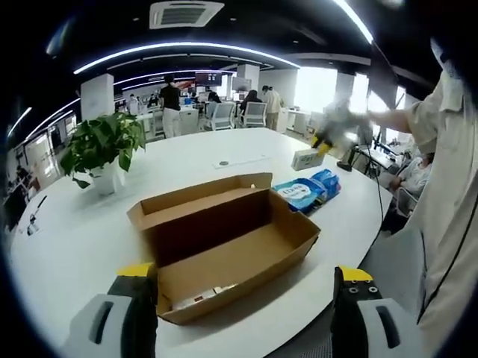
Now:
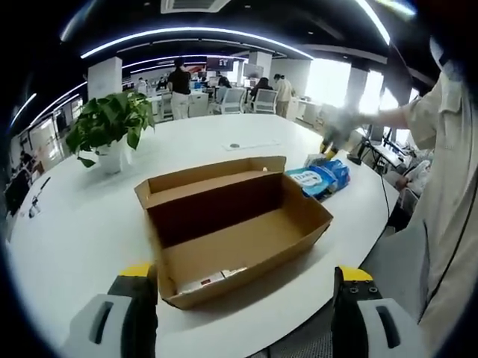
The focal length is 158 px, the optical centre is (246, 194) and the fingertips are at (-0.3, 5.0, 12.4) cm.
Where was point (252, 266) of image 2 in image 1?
[243, 282]
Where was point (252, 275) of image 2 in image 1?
[242, 291]
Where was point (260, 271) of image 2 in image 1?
[250, 286]
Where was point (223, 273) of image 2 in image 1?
[215, 290]
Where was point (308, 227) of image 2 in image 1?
[297, 240]
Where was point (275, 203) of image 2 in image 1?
[265, 219]
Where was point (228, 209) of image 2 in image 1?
[218, 228]
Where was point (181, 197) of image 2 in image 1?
[172, 219]
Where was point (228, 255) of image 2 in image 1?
[219, 272]
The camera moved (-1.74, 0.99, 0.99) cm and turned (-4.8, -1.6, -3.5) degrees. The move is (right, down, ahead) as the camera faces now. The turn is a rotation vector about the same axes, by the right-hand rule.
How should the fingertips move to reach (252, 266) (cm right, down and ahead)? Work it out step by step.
In image 1: (243, 282)
Lens distortion: too large to triangulate
Depth by eye: about 17.7 cm
Right of the camera: about 0.8 cm
Down from the camera: about 8.7 cm
Offset = (right, down, depth) - fingertips = (0.8, 8.7, 17.7) - (-0.3, 5.0, 12.4) = (1.1, 3.7, 5.3) cm
Would closing now pinch that exact spot? no
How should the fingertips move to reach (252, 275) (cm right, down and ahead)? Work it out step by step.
In image 1: (242, 291)
Lens distortion: too large to triangulate
Depth by eye: about 20.8 cm
Right of the camera: about 0.9 cm
Down from the camera: about 11.8 cm
Offset = (right, down, depth) - fingertips = (0.9, 11.8, 20.8) - (-0.3, 5.0, 12.4) = (1.2, 6.8, 8.4) cm
Would closing now pinch that exact spot? no
